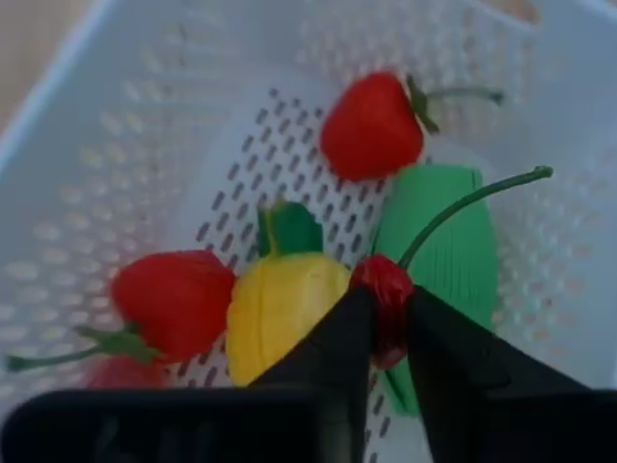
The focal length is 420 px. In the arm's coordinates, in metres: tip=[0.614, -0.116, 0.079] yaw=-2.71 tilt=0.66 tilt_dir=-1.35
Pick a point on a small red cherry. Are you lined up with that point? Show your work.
Small red cherry: at (382, 290)
Going straight down, the gripper lands at: (387, 308)
Error right in the picture: about -0.003 m
Error up in the picture: about 0.003 m
Picture right, in the arm's axes = (cos(yaw), sin(yaw)) = (cos(-2.71), sin(-2.71)) = (-0.908, -0.418)
Picture up, in the arm's axes = (-sin(yaw), cos(yaw)) = (0.418, -0.908)
Move = error right * picture right + error up * picture up = -0.003 * (-0.908, -0.418) + 0.003 * (0.418, -0.908) = (0.004, -0.001) m
New position = tip + move = (0.614, -0.116) + (0.004, -0.001) = (0.618, -0.117) m
Distance to move = sqrt(0.004^2 + (-0.001)^2) = 0.004 m
Lined up (within 0.02 m)? 0.004 < 0.02, so yes
